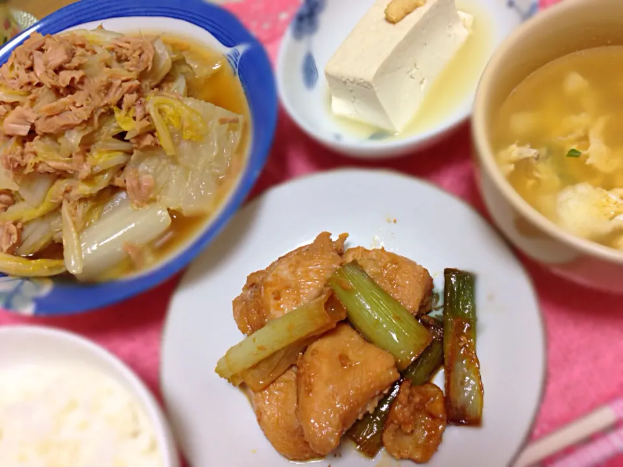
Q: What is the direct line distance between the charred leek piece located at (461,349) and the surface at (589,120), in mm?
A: roughly 108 millimeters
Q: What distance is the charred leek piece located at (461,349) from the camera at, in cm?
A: Looks like 34.2 centimeters.
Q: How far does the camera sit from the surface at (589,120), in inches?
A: Estimated at 12.7 inches.
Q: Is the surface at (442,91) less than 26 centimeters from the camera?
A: nope
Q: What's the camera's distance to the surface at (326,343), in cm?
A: About 34.3 centimeters.
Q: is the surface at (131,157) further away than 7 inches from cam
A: yep
